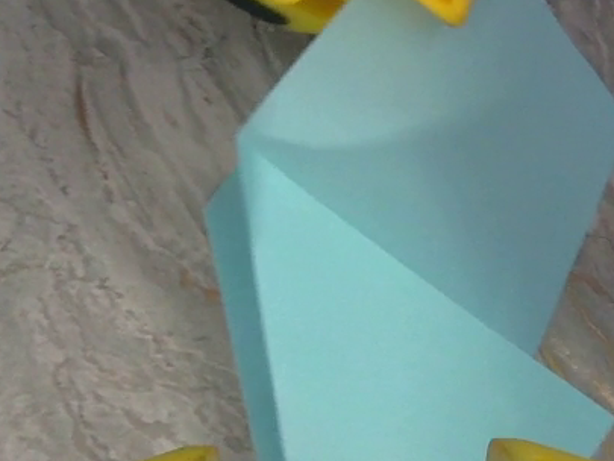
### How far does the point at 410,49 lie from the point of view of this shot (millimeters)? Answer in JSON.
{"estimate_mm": 140}

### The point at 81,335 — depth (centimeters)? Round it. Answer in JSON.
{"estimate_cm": 15}

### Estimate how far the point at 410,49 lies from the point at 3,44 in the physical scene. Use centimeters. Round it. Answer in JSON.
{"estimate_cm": 12}

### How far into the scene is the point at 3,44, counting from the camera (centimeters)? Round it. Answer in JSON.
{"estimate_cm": 18}

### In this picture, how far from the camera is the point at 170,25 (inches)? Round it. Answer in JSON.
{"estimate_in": 7}

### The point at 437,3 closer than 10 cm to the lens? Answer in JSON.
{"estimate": false}

